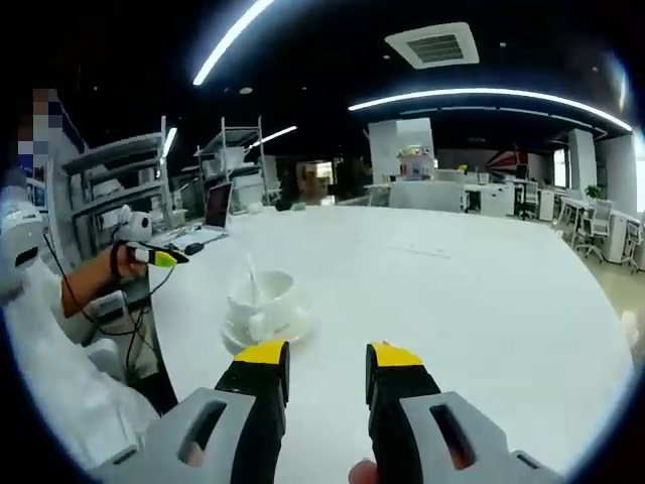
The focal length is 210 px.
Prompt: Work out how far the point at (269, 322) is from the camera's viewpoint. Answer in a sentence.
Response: The point at (269, 322) sits 10.0 inches from the camera.

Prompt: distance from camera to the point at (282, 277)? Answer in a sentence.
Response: The estimated depth of the point at (282, 277) from the camera is 12.6 inches.

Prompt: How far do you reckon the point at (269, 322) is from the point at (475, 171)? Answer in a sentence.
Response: A string stretched from the point at (269, 322) to the point at (475, 171) would measure 209.3 inches.

